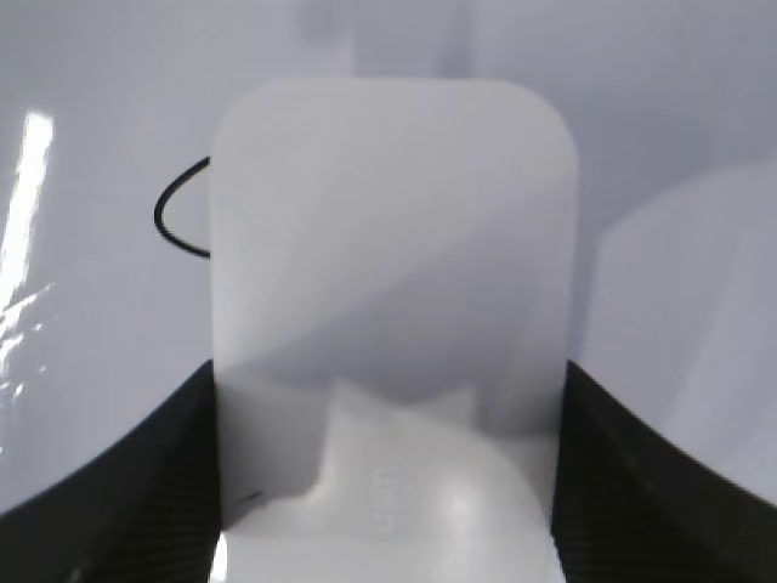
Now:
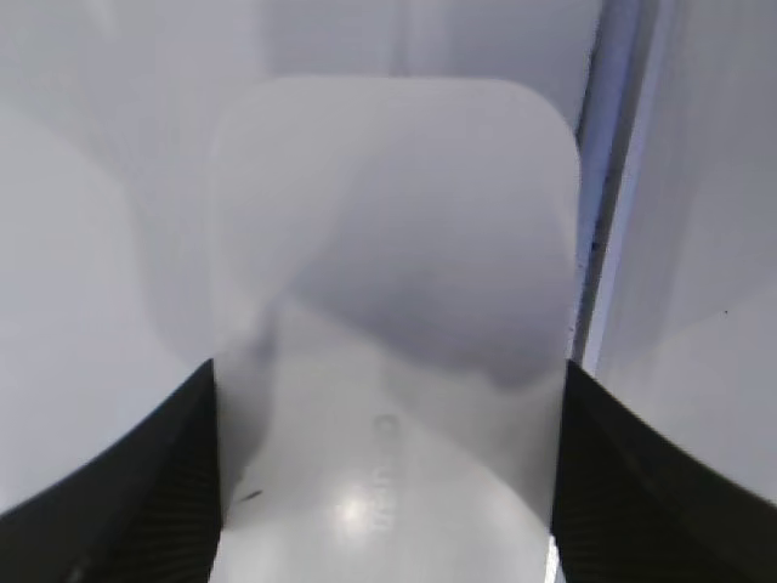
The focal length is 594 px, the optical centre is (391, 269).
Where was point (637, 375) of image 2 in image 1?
out of view
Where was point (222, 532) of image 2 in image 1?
moved
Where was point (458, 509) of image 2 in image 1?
out of view
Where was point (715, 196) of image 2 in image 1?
out of view
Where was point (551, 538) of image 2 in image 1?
moved
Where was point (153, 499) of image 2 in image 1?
on the gripper
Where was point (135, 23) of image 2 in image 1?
[578, 286]
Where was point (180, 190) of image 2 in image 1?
hidden
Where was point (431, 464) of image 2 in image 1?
out of view
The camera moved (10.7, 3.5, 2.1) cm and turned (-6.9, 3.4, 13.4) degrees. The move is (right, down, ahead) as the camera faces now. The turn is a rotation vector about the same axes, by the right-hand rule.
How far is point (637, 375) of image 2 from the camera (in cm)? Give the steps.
In image 1: out of view, so can't triangulate
Estimated depth: about 19.9 cm
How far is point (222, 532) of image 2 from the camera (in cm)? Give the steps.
In image 1: it moved, so can't triangulate
Estimated depth: about 10.8 cm
